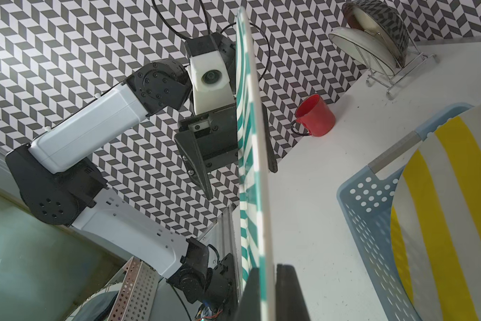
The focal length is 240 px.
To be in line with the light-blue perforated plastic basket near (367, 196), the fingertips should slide 18 cm right.
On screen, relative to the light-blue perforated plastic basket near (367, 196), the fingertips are lower.
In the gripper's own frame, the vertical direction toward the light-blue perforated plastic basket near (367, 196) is down.
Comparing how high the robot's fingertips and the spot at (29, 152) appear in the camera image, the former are lower.
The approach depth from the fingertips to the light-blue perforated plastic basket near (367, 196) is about 24 cm.
